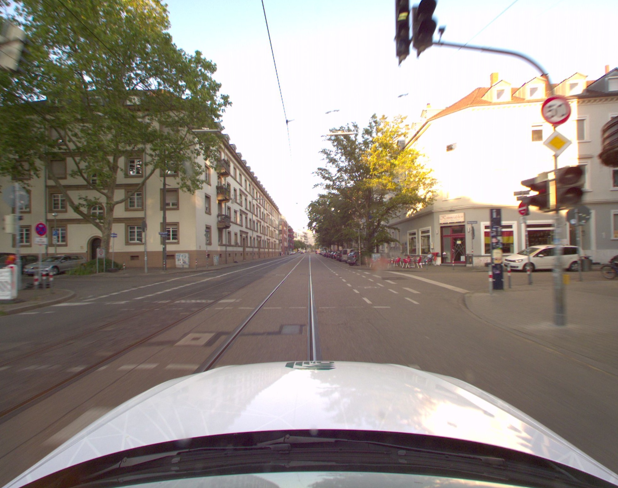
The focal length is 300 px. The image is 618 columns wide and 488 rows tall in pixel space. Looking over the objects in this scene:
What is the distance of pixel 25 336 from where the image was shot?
5664 millimetres

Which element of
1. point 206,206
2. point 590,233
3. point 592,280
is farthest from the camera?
point 206,206

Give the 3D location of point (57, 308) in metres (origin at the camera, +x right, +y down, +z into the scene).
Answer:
(-7.56, 1.93, 8.83)

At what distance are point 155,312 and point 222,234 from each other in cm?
2931

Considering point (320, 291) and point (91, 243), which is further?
point (91, 243)

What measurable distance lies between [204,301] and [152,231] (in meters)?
21.9

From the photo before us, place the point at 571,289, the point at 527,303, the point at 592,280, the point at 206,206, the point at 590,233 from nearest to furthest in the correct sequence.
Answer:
the point at 527,303 < the point at 571,289 < the point at 592,280 < the point at 590,233 < the point at 206,206

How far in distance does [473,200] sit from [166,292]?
72.1 ft

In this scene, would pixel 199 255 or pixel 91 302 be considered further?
pixel 199 255

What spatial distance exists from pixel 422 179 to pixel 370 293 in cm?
1650

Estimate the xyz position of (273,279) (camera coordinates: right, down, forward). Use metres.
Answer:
(-2.01, 1.92, 16.44)

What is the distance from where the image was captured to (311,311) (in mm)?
7557

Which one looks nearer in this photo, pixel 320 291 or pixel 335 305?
pixel 335 305

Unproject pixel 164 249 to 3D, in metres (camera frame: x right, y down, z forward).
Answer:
(-11.77, 0.49, 24.15)

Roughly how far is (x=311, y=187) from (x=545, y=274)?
66.9ft

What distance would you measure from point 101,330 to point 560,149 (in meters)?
9.73

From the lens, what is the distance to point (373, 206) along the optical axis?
85.8 ft

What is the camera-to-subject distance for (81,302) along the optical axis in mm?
10047

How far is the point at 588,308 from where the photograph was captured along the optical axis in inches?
269

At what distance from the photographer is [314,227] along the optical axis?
197 feet

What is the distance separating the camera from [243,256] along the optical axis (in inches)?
1852

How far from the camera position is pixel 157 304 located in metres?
8.90

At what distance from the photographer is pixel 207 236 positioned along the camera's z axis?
27076 millimetres
